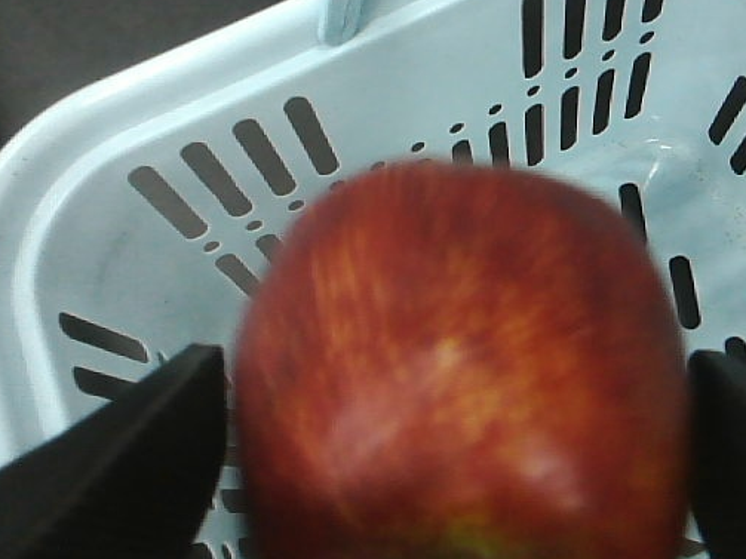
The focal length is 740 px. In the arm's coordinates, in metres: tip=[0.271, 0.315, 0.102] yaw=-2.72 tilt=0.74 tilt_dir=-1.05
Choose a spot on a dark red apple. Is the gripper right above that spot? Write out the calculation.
Dark red apple: pixel (461, 389)
Going straight down, the gripper lands at: (465, 401)
Gap right in the image ≈ 0.001 m
Gap up in the image ≈ -0.002 m
Image right, in the arm's axes = (cos(yaw), sin(yaw)) = (cos(-2.72), sin(-2.72)) = (-0.912, -0.409)
Image up, in the arm's axes = (-sin(yaw), cos(yaw)) = (0.409, -0.912)
Move = gap right · image right + gap up · image up = 0.001 · (-0.912, -0.409) + (-0.002) · (0.409, -0.912) = (-0.002, 0.001) m
Target = tip + move = (0.271, 0.315) + (-0.002, 0.001) = (0.269, 0.316) m
Distance to move = √((-0.002)² + 0.001²) = 0.002 m
Lined up (within 0.02 m)? 0.002 < 0.02, so yes
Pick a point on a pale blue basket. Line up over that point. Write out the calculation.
Pale blue basket: pixel (135, 138)
Going straight down, the gripper lands at: (465, 401)
Gap right in the image ≈ -0.091 m
Gap up in the image ≈ 0.074 m
Image right, in the arm's axes = (cos(yaw), sin(yaw)) = (cos(-2.72), sin(-2.72)) = (-0.912, -0.409)
Image up, in the arm's axes = (-sin(yaw), cos(yaw)) = (0.409, -0.912)
Move = gap right · image right + gap up · image up = -0.091 · (-0.912, -0.409) + 0.074 · (0.409, -0.912) = (0.113, -0.030) m
Target = tip + move = (0.271, 0.315) + (0.113, -0.030) = (0.384, 0.285) m
Distance to move = √(0.113² + (-0.030)²) = 0.117 m
Lined up already (within 0.02 m)? 0.117 ≥ 0.02, so no
